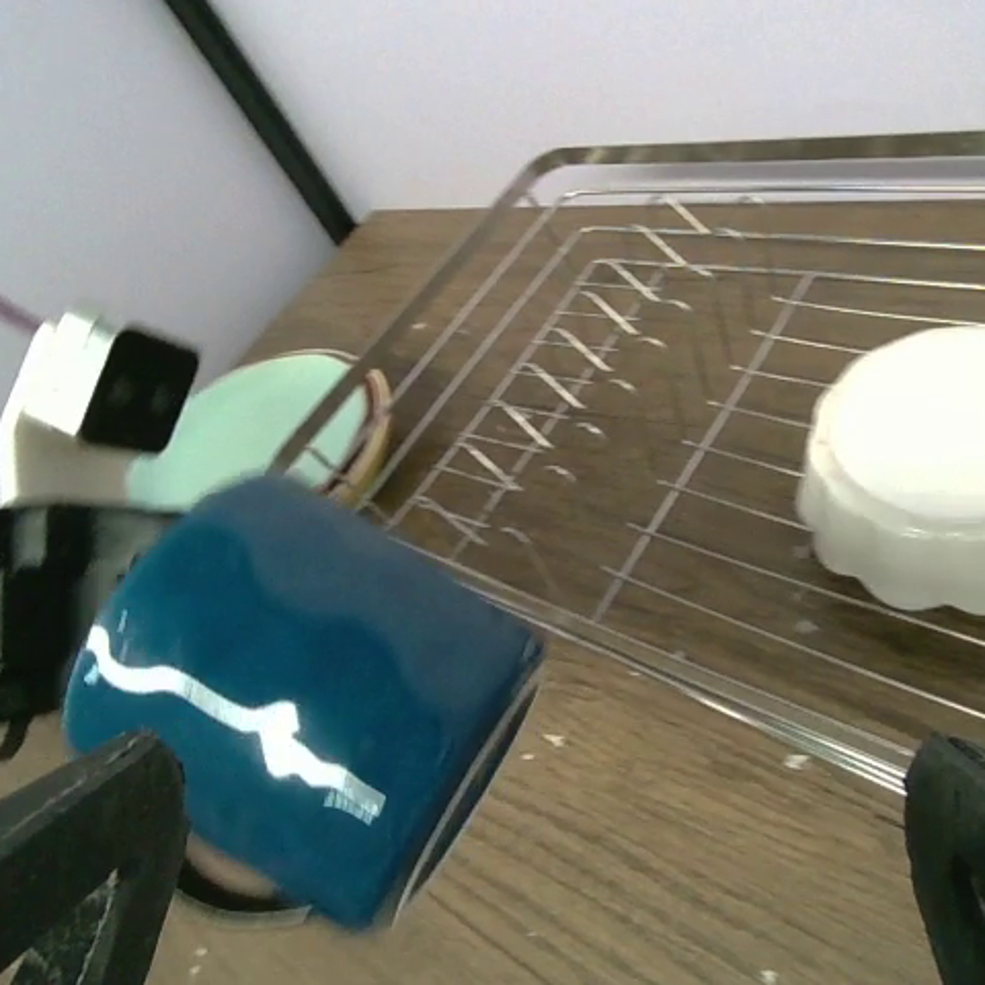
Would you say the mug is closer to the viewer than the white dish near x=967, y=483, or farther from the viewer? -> closer
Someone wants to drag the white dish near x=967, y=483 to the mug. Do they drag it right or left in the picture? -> left
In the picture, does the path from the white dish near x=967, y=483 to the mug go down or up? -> down
